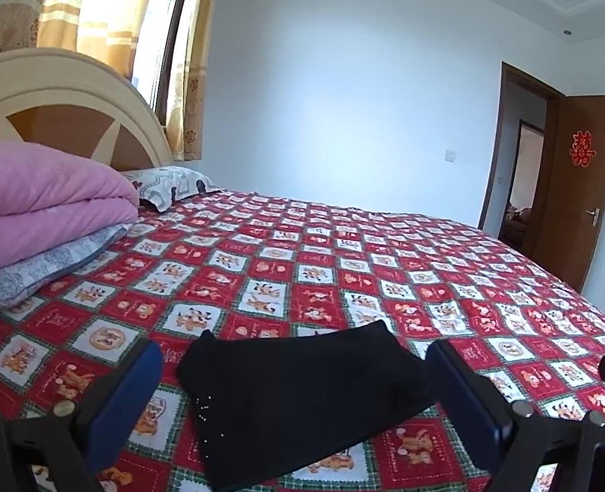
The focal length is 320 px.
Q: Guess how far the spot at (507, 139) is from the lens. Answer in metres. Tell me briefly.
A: Close to 3.74 m.
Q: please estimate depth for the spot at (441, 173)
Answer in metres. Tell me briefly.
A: 2.45 m or so.
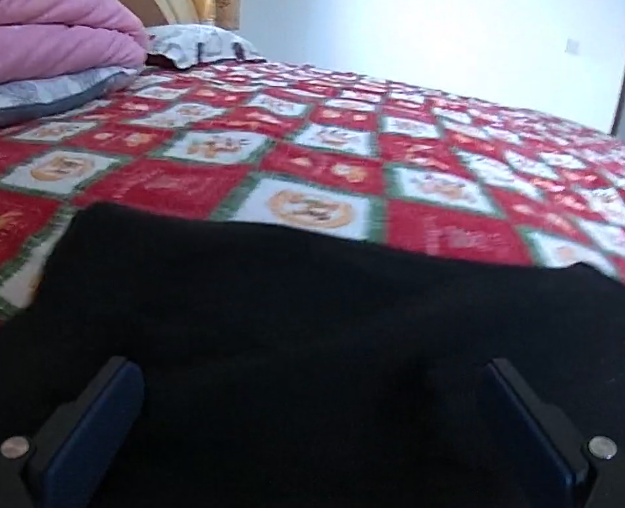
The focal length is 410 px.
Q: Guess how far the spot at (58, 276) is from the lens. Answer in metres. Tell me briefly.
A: Close to 0.14 m.
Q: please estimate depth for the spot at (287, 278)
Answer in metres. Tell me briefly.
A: 0.15 m or so.
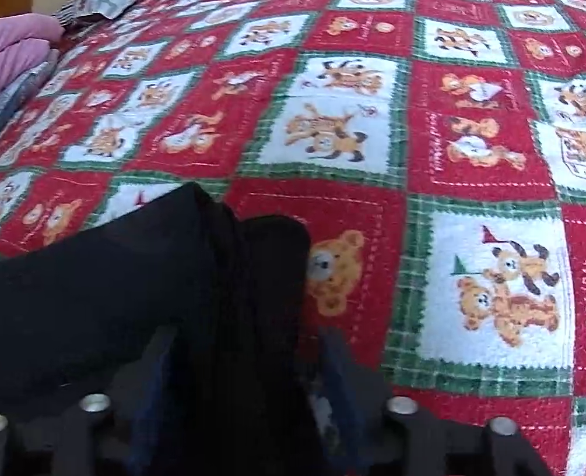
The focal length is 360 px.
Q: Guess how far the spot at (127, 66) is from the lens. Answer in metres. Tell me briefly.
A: Close to 0.38 m.
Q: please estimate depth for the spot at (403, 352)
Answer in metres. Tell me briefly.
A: 0.12 m or so.
